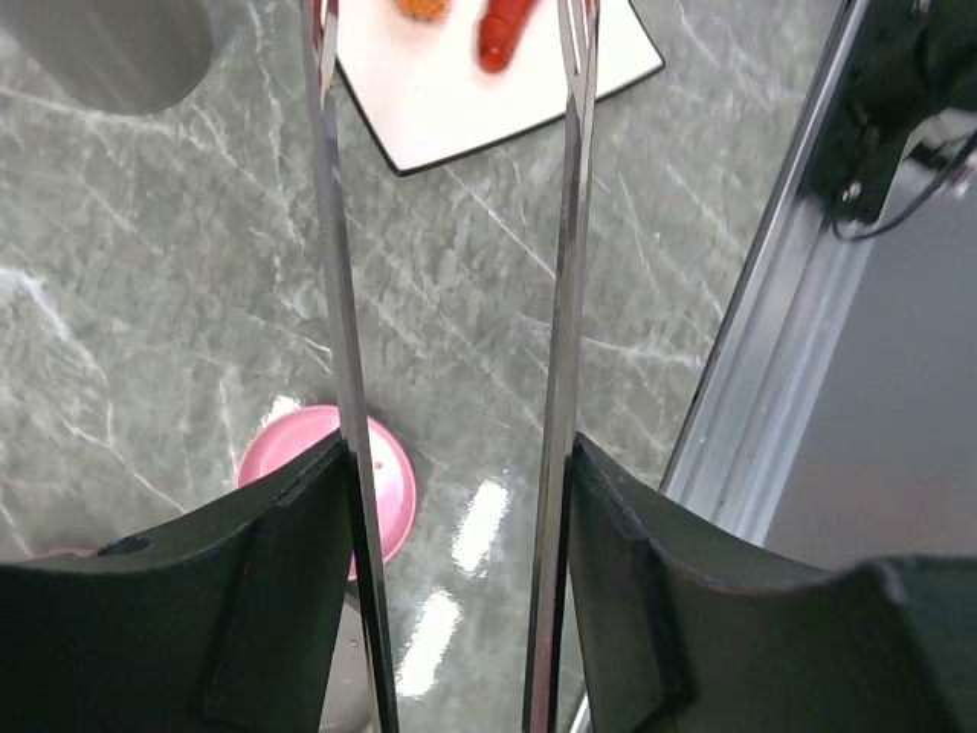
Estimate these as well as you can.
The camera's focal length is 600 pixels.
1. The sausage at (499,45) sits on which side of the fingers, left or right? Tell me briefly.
Right, no doubt.
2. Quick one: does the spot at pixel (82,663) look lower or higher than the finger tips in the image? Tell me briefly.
The spot at pixel (82,663) is lower in the image.
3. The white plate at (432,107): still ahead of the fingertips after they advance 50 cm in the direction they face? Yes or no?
No.
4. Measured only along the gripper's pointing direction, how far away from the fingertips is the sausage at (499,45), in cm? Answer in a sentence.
The sausage at (499,45) is 34.2 cm ahead.
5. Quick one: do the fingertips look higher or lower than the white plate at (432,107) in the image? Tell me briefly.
The fingertips are lower in the image.
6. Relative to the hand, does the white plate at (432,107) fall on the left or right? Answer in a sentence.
I'd say left.
